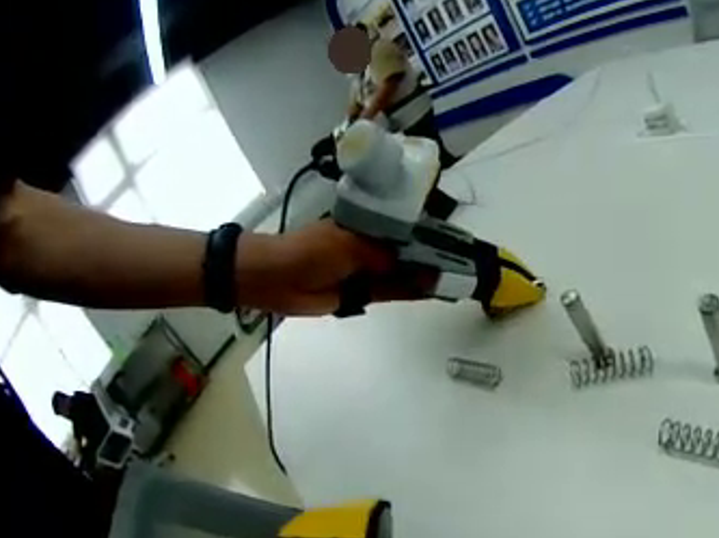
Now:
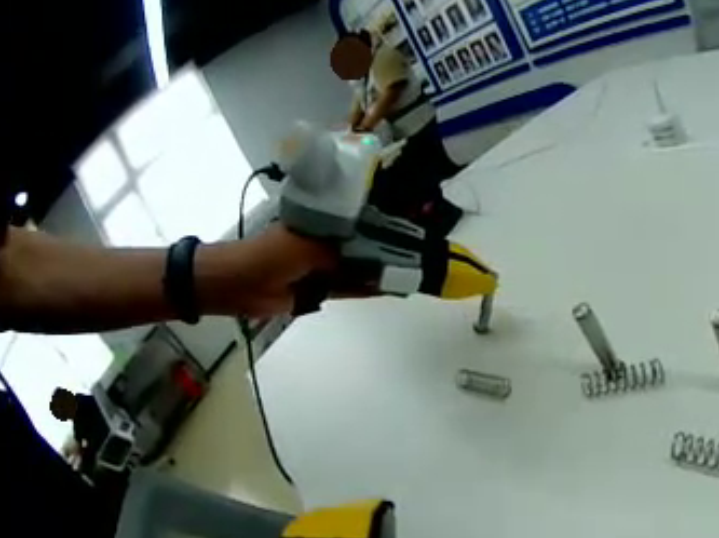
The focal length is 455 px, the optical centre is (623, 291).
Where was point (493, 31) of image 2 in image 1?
[489, 23]
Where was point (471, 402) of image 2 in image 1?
[462, 391]
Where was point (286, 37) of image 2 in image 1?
[282, 31]
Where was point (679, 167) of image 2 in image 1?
[672, 156]
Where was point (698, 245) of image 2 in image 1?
[690, 233]
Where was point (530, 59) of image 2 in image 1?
[526, 51]
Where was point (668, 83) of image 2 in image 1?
[663, 73]
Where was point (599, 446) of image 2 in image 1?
[588, 434]
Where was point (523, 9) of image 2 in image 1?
[520, 1]
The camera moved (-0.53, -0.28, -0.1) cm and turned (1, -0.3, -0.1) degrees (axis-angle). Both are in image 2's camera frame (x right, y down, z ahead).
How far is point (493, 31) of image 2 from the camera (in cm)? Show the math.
In image 1: (489, 23)
Lens distortion: too large to triangulate
Depth by eye ≈ 268.4 cm
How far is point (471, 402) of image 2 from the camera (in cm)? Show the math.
In image 1: (462, 391)
Lens distortion: too large to triangulate
Depth by eye ≈ 32.5 cm
